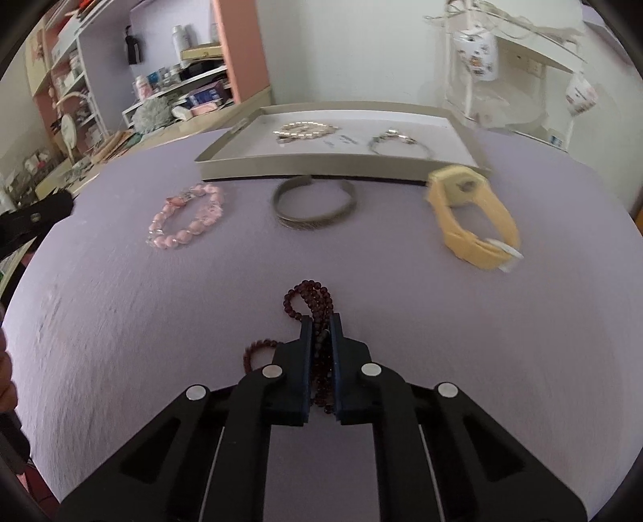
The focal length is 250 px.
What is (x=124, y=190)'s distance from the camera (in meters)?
0.289

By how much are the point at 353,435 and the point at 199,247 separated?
0.553 feet

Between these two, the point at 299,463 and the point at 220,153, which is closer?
the point at 299,463

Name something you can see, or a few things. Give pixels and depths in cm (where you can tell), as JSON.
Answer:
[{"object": "dark red bead necklace", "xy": [312, 296]}, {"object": "yellow watch", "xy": [472, 217], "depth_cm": 17.2}, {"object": "grey tray", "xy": [321, 170], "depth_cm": 21.1}, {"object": "metal cuff bangle", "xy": [314, 204]}, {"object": "pearl bracelet", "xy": [305, 130]}, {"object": "thin silver bangle", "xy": [397, 140]}]

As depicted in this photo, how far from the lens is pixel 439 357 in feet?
0.365

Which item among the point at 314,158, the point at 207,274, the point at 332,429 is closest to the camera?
the point at 332,429

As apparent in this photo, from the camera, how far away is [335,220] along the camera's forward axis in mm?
180

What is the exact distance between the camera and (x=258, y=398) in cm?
6.1

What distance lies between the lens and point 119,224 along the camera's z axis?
22.7 centimetres

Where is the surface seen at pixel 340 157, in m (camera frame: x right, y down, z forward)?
(0.017, -0.088, 0.196)

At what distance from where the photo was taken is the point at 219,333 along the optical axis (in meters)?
0.133

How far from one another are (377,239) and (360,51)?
0.761 meters

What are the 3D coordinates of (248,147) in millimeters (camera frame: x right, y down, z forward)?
(-94, -148, 288)

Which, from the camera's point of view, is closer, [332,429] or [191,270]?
[332,429]

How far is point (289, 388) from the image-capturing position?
0.225 ft

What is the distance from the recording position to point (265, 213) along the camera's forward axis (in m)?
0.196

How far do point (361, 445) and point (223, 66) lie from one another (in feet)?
2.554

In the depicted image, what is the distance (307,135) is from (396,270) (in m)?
0.222
